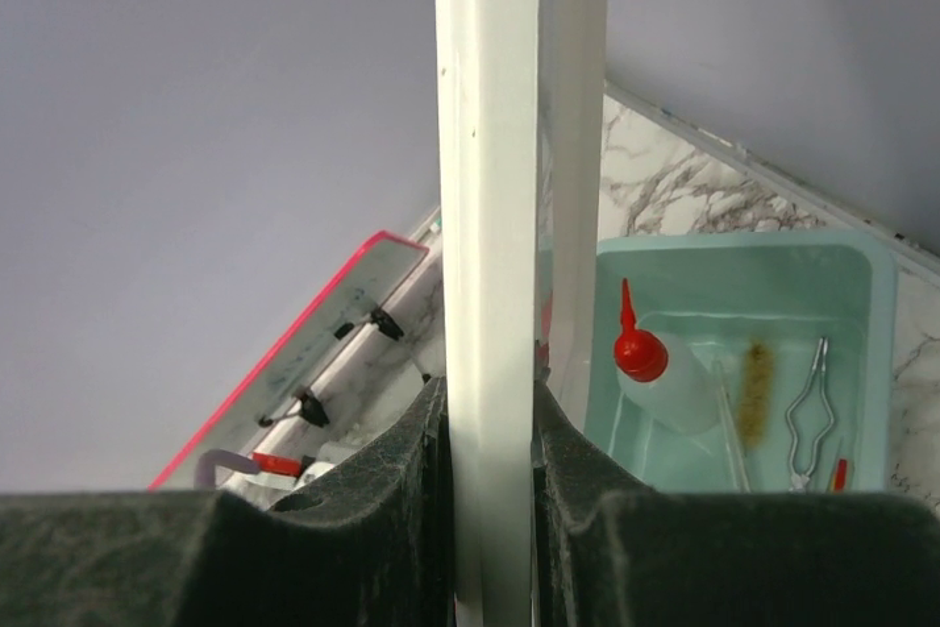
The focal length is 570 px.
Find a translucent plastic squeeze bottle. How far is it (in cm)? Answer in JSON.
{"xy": [666, 382], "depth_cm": 41.6}
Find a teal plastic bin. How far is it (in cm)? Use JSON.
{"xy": [778, 289], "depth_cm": 45.5}
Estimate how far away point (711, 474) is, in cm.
47.0
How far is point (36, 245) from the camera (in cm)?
58.2
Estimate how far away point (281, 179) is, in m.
0.671
